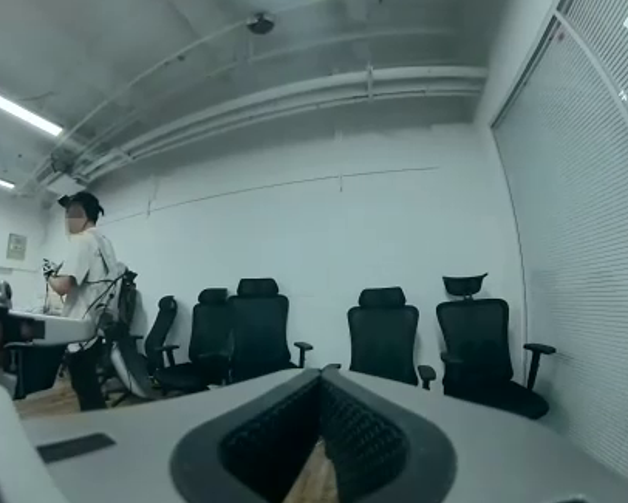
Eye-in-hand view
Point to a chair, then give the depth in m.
column 385, row 331, 1.53 metres

